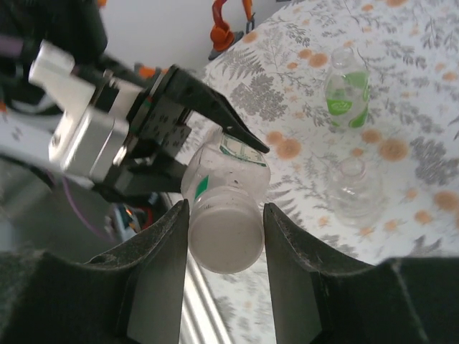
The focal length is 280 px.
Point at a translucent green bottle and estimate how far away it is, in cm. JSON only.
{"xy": [346, 82], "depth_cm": 40.2}
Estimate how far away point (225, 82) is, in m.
0.69
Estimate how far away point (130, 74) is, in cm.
23.8
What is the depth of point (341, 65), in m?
0.38
